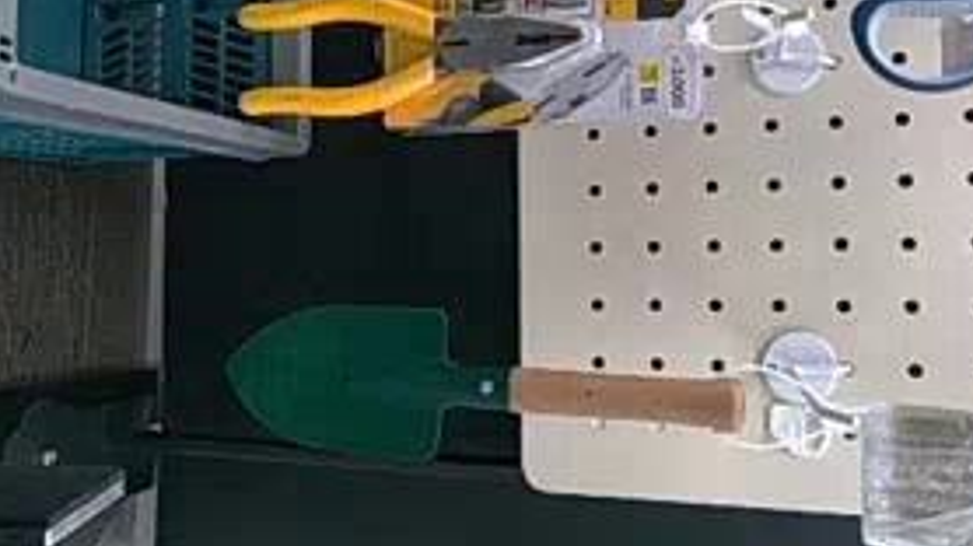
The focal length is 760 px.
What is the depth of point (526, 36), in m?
0.32
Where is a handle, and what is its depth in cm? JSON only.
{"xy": [684, 404], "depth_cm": 28.9}
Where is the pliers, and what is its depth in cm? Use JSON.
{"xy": [481, 43], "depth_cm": 32.3}
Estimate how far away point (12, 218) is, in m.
0.41
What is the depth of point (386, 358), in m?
0.33
